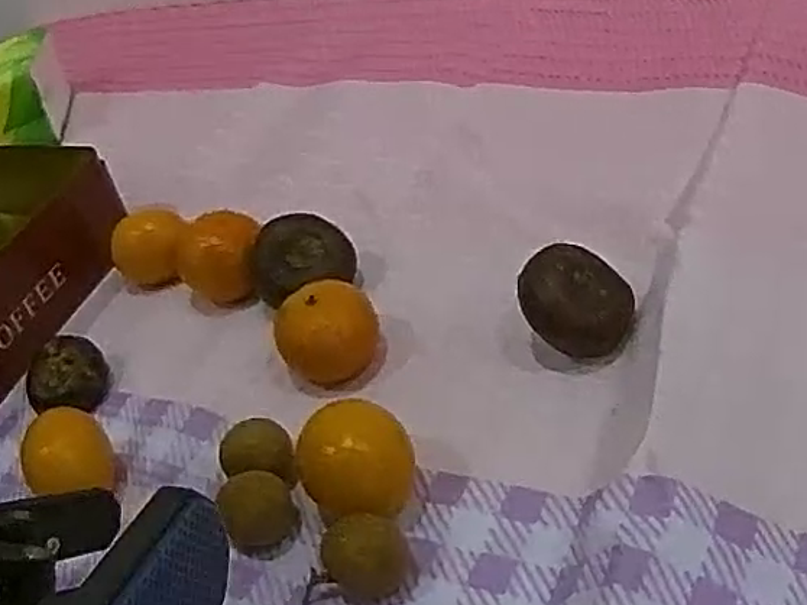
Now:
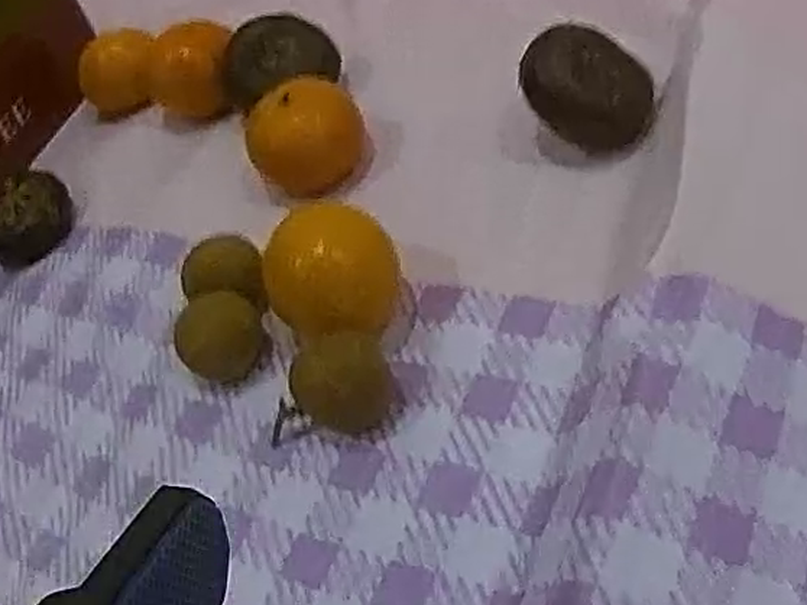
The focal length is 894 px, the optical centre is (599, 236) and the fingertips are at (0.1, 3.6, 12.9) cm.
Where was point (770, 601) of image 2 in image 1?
out of view
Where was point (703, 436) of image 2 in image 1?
out of view
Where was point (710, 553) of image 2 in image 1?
out of view
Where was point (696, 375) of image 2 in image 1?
[665, 562]
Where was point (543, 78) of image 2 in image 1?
[538, 294]
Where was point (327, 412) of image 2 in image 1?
[352, 581]
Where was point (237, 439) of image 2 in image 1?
[272, 598]
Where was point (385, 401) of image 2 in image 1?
[402, 572]
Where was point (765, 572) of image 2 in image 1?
out of view
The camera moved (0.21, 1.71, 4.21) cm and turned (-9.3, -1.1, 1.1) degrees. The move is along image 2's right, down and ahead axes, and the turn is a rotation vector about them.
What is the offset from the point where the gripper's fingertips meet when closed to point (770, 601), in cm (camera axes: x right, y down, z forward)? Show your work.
In image 1: out of view, so can't triangulate
Estimated depth ≈ 16.1 cm
Right of the camera ≈ 3.3 cm
Down from the camera ≈ 7.1 cm
Offset = (right, down, depth) − fingertips = (3.3, 7.1, 16.1) − (0.1, 3.6, 12.9) = (3.2, 3.5, 3.2) cm
Between the fingers? no
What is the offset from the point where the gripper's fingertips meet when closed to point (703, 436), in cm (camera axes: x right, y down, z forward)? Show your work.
In image 1: out of view, so can't triangulate
Estimated depth ≈ 18.1 cm
Right of the camera = (x − centre x) × depth ÷ focal length = (703 − 599) × 18.1 ÷ 894 = 2.1 cm
Down from the camera = (y − centre y) × depth ÷ focal length = (436 − 236) × 18.1 ÷ 894 = 4.0 cm
Offset = (right, down, depth) − fingertips = (2.1, 4.0, 18.1) − (0.1, 3.6, 12.9) = (2.0, 0.4, 5.2) cm
Between the fingers? no
